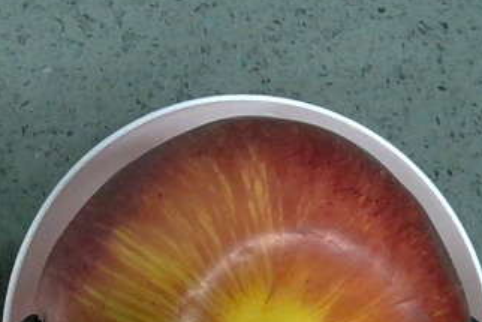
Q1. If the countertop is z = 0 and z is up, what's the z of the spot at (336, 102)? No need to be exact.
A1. 0 cm

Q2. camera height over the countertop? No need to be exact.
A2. 18 cm

